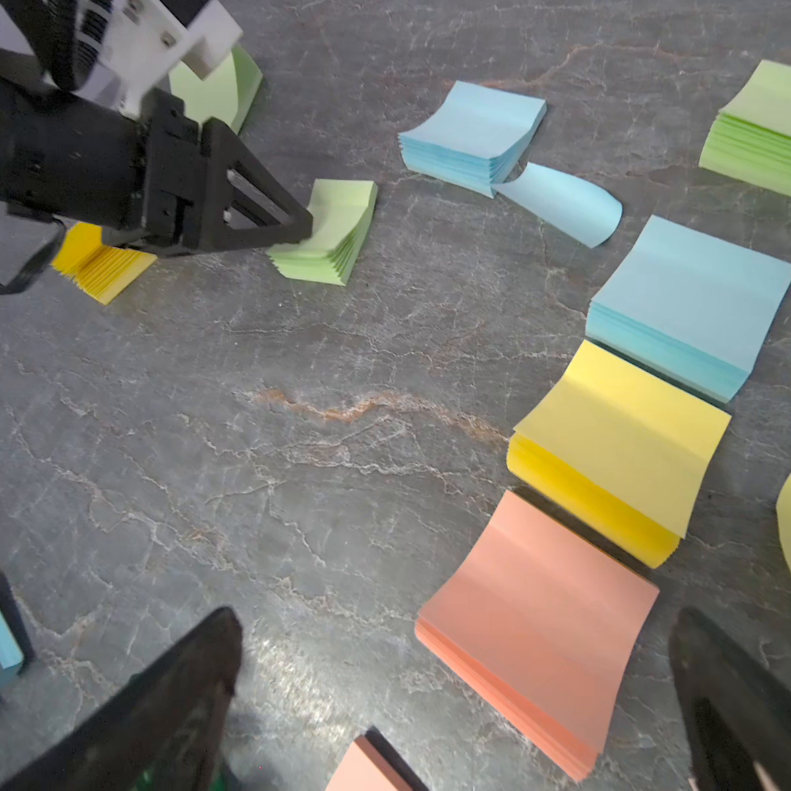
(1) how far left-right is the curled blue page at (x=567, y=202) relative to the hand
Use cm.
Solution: right by 7.2 cm
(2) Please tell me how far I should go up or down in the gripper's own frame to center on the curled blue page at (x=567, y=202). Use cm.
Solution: up by 5.9 cm
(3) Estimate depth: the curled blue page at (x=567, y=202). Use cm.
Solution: approximately 27.9 cm
